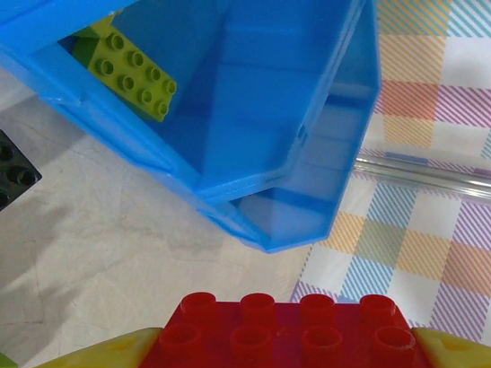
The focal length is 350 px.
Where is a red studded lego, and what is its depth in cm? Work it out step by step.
Location: (256, 363)
Edge pixels: (144, 361), (426, 361)
Span in pixels = 426 - 144 = 282 px
Real span ≈ 6.1 cm
Depth = focal length × real span / span in pixels = 350 × 6.1 / 282 = 7.6 cm
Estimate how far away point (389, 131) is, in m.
0.672
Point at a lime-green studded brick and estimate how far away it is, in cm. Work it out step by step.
Location: (114, 60)
Edge pixels: (90, 38), (168, 107)
Span in pixels = √((168 - 90)² + (107 - 38)²) = 104 px
Real span ≈ 6.1 cm
Depth = focal length × real span / span in pixels = 350 × 6.1 / 104 = 20.5 cm
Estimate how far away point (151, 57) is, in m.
0.248
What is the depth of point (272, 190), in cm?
40.6
